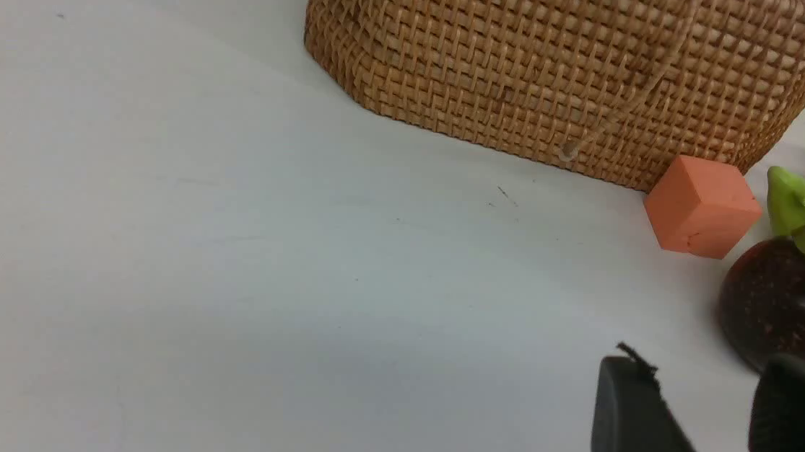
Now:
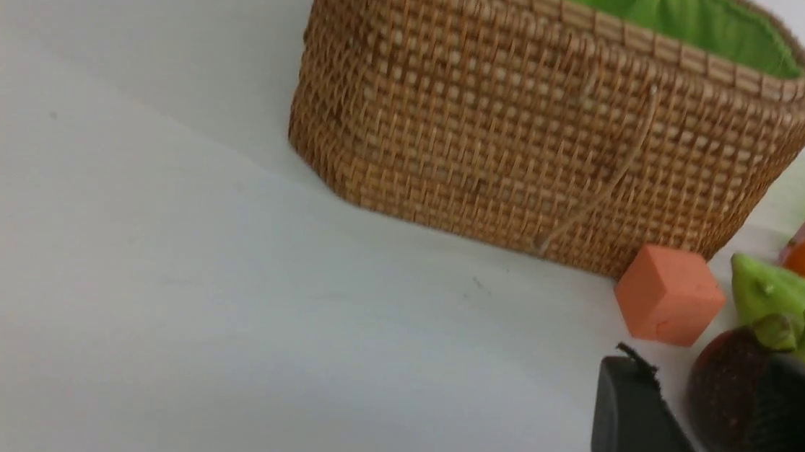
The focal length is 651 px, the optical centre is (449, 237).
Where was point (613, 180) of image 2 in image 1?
[648, 87]
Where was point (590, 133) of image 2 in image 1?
[625, 36]
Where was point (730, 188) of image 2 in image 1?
[772, 96]
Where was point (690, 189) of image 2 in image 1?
[729, 97]
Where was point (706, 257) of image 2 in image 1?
[742, 170]
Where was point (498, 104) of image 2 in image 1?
[527, 3]
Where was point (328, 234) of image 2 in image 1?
[348, 143]
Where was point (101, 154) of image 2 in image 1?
[113, 57]
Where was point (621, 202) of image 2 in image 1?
[656, 111]
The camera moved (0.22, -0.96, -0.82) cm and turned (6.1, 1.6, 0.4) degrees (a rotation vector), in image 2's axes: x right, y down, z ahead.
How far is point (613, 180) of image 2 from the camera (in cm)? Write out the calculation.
Same point in image 1: (648, 87)
Lens distortion: small
Corrected for the turn = (648, 87) rotated by (-6.1, -1.6, -0.4) degrees = (624, 158)
Parallax in y = 158 − 180 = -22 px
Pixels from centre = 158 − 237 = -79 px
Depth = (focal length × move down − pixels from centre × move ahead) ÷ parallax = (651 × (-0.96) − (-79) × (-0.82)) ÷ (-22) = (-624.96 − 64.78) ÷ (-22) = -689.74 ÷ (-22) = 31.4 cm
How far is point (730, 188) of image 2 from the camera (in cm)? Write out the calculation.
Same point in image 1: (772, 96)
Lens distortion: small
Corrected for the turn = (772, 96) rotated by (-6.1, -1.6, -0.4) degrees = (744, 166)
Parallax in y = 166 − 188 = -22 px
Pixels from centre = 166 − 237 = -71 px
Depth = (focal length × move down − pixels from centre × move ahead) ÷ parallax = (651 × (-0.96) − (-71) × (-0.82)) ÷ (-22) = (-624.96 − 58.22) ÷ (-22) = -683.18 ÷ (-22) = 31.1 cm
